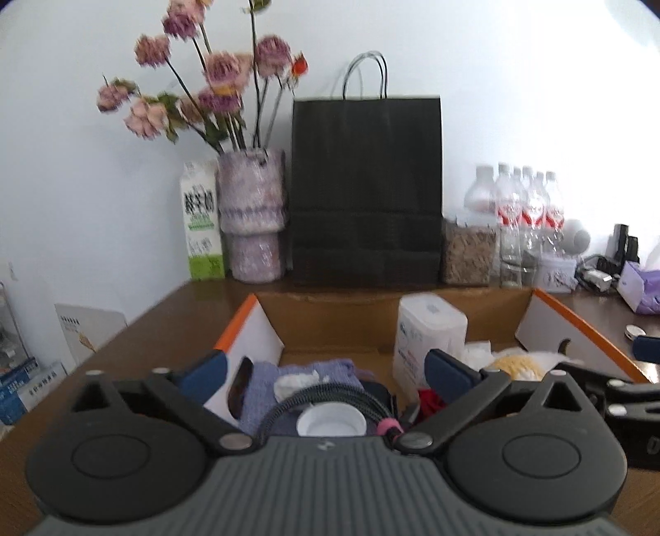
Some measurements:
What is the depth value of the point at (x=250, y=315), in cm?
28.6
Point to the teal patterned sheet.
no teal patterned sheet in this image
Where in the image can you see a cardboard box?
(x=322, y=325)
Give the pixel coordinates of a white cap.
(x=331, y=421)
